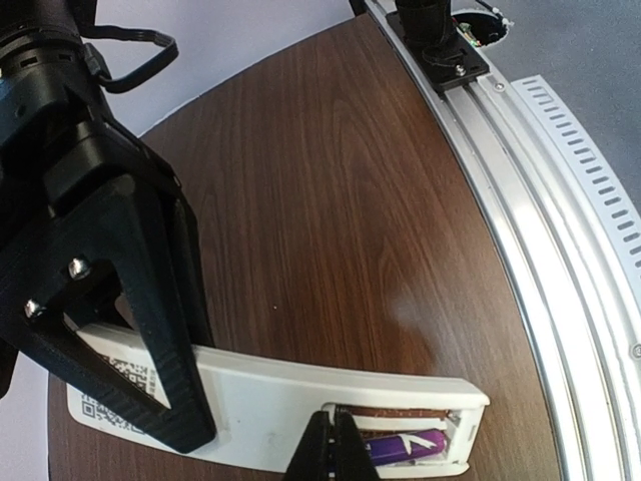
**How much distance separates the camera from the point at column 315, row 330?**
27.5 centimeters

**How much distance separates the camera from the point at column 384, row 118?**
33.7 centimeters

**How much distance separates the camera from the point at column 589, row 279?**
20.0 centimeters

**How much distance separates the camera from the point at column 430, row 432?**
10.1 centimeters

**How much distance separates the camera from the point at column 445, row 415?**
10.5 centimeters

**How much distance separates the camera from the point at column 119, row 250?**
7.0 centimeters

